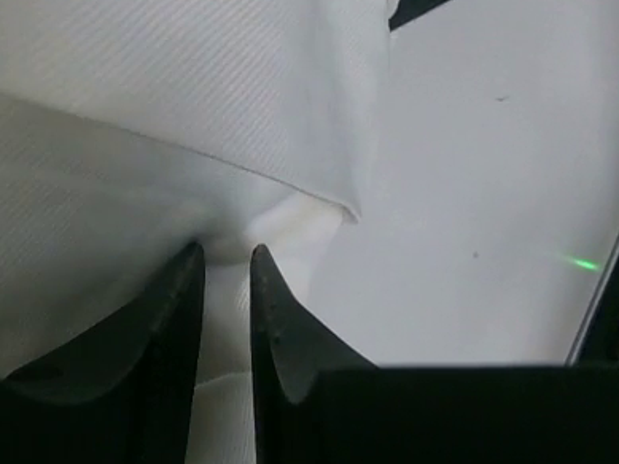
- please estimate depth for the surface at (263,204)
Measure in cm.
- 15.9 centimetres
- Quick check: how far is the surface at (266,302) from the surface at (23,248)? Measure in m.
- 0.049 metres
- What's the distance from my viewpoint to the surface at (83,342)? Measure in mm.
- 87 millimetres
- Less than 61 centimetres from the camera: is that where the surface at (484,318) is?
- Yep
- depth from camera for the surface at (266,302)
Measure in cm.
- 10.7 centimetres
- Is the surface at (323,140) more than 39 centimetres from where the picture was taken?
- Nope
